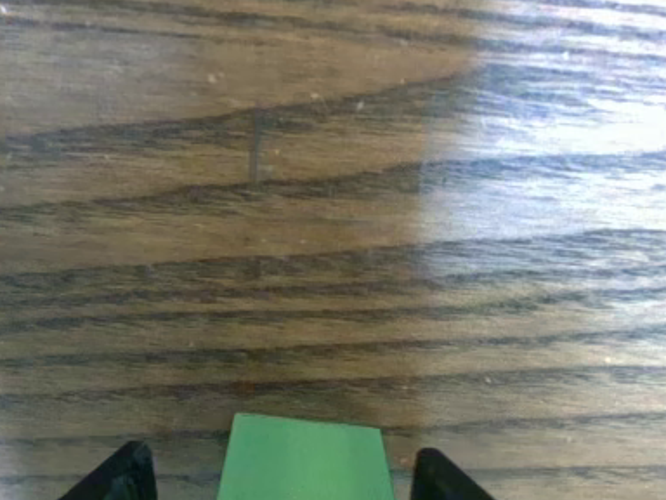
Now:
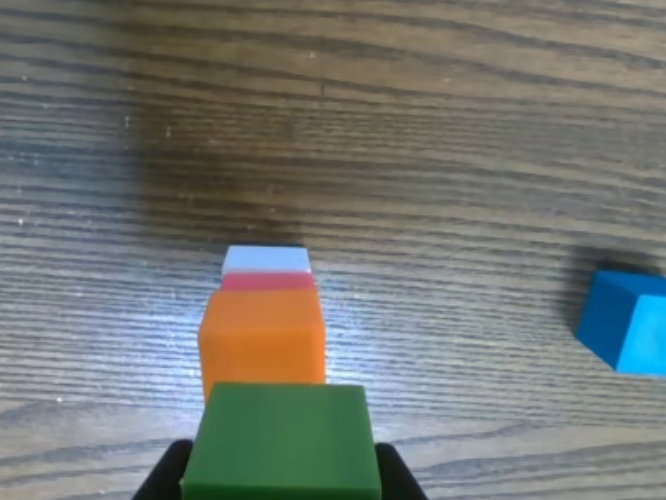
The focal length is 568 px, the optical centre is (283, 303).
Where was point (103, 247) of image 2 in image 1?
out of view
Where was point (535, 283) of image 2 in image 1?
out of view
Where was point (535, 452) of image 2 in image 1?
out of view
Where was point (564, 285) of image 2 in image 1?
out of view
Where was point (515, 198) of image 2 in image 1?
out of view
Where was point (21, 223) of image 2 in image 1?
out of view
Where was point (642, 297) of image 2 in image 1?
out of view
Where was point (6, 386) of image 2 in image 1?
out of view
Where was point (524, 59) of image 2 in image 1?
out of view
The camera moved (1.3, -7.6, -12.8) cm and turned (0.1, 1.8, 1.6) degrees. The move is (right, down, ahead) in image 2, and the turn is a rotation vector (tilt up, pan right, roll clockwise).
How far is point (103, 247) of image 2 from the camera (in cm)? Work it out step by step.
In image 1: out of view, so can't triangulate
Depth ≈ 18.7 cm
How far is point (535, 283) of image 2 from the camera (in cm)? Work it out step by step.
In image 1: out of view, so can't triangulate
Depth ≈ 19.3 cm
